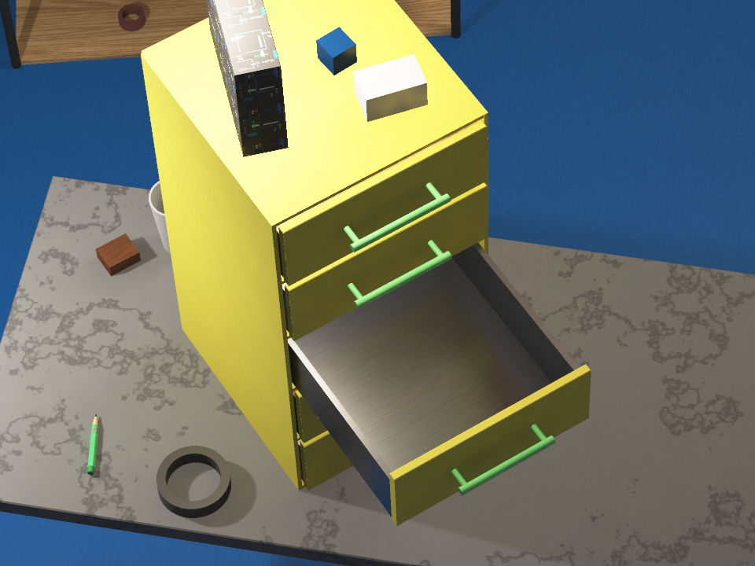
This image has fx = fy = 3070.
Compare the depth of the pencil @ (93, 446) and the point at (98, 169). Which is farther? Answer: point at (98, 169)
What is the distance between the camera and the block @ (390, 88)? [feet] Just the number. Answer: 12.4
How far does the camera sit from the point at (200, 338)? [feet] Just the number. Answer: 14.1
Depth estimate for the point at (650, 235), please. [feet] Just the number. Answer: 17.0
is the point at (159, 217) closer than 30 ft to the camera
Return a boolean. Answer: True
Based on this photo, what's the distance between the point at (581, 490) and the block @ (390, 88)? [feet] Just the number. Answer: 2.4
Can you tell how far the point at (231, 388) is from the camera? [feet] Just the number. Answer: 14.1
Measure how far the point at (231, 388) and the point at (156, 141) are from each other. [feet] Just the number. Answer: 1.5
